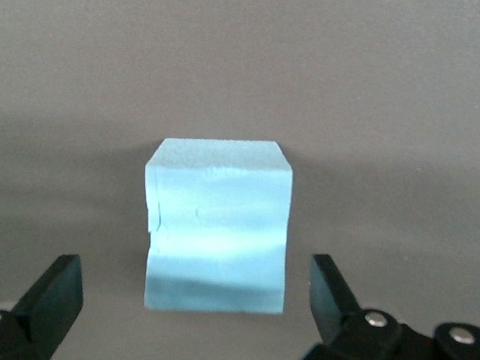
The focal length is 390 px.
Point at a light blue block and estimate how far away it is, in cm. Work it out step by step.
Position in the image: (218, 195)
Edges: (148, 223), (286, 227)
Apparent size = √((286 − 148)² + (227 − 223)²) = 138 px
Actual size ≈ 5.6 cm
Depth = focal length × actual size ÷ apparent size = 390 × 5.6 ÷ 138 = 15.8 cm
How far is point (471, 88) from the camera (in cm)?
20.4
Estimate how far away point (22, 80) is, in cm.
20.3
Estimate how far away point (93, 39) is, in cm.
19.9
